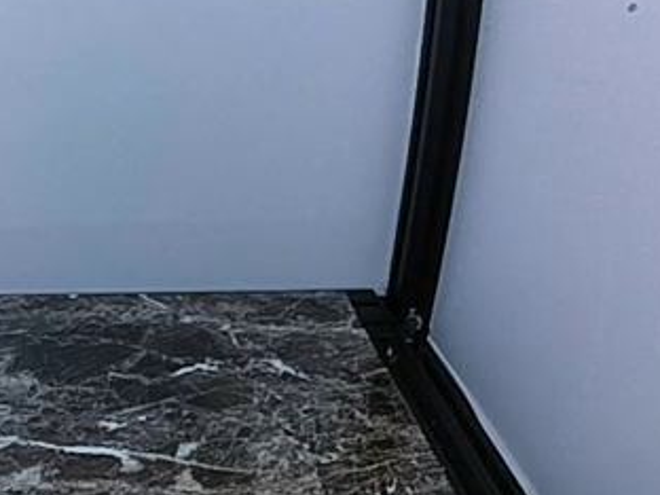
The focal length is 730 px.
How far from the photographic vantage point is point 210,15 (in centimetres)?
44.9

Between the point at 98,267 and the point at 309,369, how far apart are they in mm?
181

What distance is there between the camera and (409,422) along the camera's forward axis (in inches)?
15.00

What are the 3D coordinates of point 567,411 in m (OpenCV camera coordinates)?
(0.131, 0.087, 0.375)

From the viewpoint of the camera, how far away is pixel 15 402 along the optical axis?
0.35m

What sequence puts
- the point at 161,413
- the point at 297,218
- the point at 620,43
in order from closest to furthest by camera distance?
the point at 620,43 → the point at 161,413 → the point at 297,218

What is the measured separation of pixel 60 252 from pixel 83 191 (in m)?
0.05

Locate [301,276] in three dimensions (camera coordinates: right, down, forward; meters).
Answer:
(-0.021, 0.021, 0.542)

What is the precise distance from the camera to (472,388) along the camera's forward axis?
0.48m

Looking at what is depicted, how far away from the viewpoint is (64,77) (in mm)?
438

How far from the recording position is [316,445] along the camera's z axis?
0.35 meters

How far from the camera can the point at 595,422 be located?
35.0 centimetres

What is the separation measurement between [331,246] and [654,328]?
276mm

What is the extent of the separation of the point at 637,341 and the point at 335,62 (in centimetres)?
27.4

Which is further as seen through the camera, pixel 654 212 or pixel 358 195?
pixel 358 195

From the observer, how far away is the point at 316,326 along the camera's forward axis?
1.517 ft

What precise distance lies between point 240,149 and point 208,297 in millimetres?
103

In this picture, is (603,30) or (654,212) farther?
(603,30)

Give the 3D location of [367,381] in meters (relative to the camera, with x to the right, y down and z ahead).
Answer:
(0.022, 0.077, 0.412)

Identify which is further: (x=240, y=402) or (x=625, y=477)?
(x=240, y=402)

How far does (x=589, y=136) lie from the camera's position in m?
0.36

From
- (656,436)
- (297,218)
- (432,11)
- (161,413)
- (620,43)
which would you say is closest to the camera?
(656,436)

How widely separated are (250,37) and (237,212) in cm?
12.4
